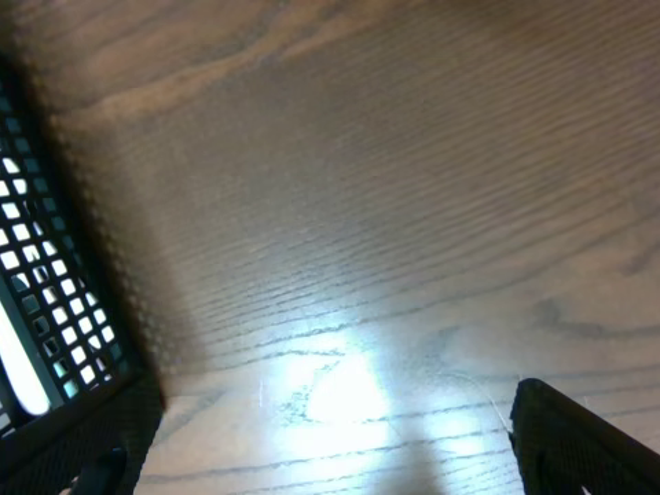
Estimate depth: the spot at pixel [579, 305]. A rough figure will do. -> about 26 centimetres
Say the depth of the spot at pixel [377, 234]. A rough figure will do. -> about 27 centimetres
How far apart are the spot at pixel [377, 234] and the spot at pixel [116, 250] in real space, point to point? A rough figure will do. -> about 17 centimetres
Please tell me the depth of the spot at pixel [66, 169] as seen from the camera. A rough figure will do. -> about 28 centimetres
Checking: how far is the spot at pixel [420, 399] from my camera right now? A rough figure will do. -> about 29 centimetres
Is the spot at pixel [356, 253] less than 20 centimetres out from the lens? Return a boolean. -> false
